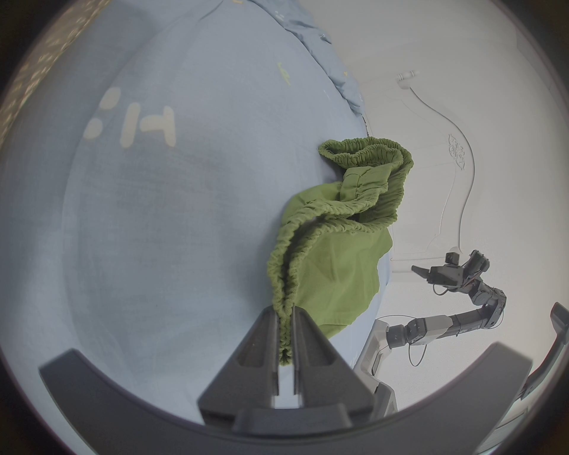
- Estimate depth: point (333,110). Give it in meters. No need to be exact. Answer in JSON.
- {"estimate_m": 0.32}
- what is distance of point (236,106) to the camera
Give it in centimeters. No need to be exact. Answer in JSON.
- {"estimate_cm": 10}
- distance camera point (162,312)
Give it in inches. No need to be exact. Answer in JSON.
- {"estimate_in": 2}
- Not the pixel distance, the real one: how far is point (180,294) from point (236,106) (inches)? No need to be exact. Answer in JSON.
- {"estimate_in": 5}
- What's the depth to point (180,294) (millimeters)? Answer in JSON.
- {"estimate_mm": 63}
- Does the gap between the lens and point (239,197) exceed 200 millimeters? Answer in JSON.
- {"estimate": false}
